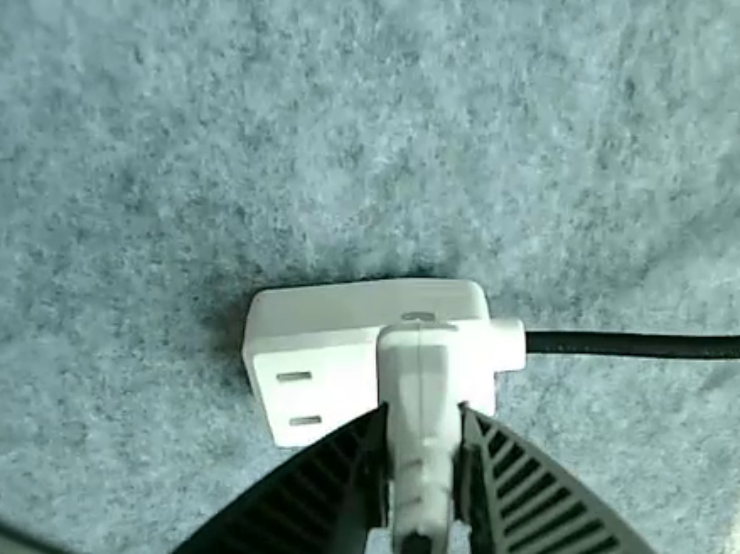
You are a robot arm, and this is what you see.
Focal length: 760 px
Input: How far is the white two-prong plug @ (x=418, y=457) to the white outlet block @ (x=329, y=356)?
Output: 3.8 cm
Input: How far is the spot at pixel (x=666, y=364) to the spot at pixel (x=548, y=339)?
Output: 4.4 cm
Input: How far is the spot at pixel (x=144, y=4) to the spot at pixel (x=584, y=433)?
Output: 13.9 cm
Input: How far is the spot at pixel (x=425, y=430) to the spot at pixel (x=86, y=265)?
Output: 8.1 cm
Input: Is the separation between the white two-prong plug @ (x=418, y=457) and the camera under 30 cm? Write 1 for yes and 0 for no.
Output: 1
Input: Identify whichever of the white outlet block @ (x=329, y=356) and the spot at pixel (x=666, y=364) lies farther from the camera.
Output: the spot at pixel (x=666, y=364)
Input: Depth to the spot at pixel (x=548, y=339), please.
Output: 16.2 cm
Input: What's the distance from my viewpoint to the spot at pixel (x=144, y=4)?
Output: 13.9 cm
